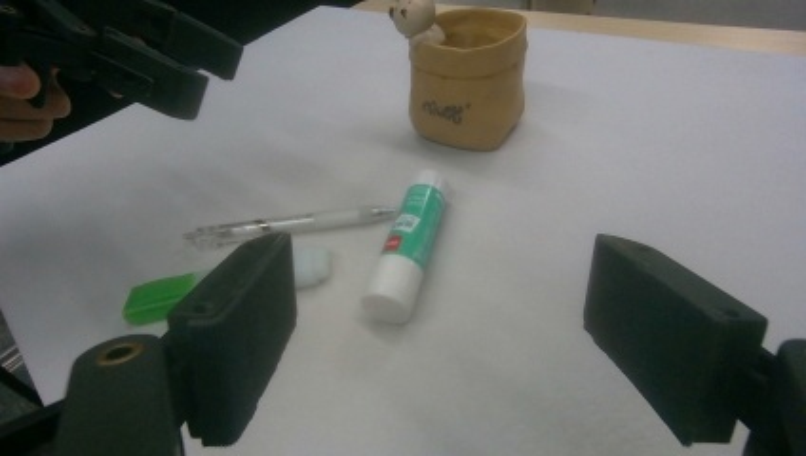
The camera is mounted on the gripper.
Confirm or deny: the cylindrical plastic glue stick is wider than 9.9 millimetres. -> Yes.
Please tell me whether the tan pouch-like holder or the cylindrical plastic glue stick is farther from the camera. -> The tan pouch-like holder.
